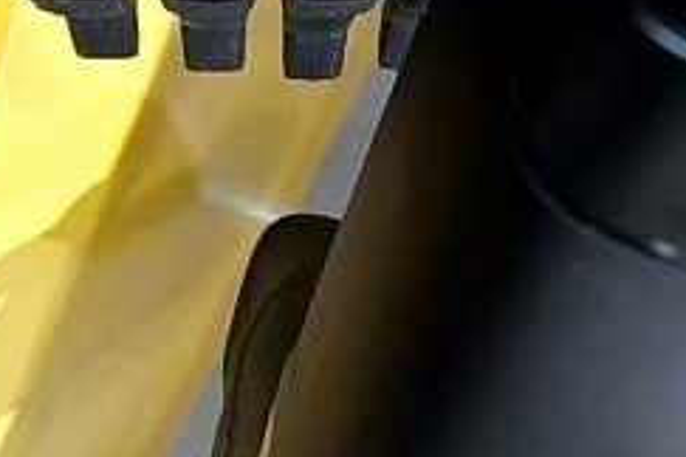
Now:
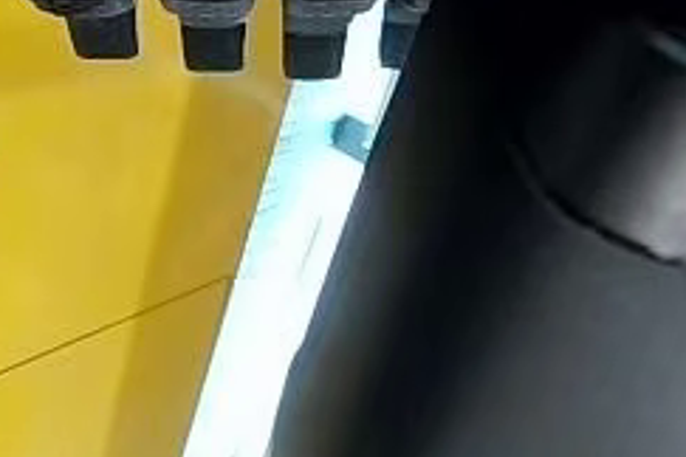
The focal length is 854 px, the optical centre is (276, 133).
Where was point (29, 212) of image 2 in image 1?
out of view
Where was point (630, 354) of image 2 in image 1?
on the gripper
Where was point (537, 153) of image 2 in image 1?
on the gripper
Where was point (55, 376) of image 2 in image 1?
out of view
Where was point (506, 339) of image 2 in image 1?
on the gripper
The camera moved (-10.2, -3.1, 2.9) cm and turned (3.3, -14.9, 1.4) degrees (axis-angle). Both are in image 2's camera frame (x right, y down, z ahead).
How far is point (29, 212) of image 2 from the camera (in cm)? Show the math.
Match in image 1: out of view, so can't triangulate
Estimated depth ≈ 70.9 cm
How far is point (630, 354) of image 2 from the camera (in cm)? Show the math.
Match in image 1: it moves with the camera, so can't triangulate
Estimated depth ≈ 6.7 cm
